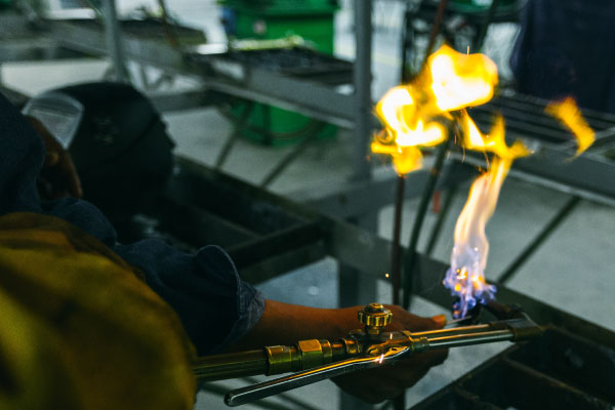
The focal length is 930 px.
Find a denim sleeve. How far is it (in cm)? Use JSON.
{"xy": [199, 291], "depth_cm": 102.8}
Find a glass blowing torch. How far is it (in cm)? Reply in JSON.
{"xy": [350, 353], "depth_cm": 94.0}
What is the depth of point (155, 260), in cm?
103.6
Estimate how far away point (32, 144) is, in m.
0.97
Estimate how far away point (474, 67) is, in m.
1.46
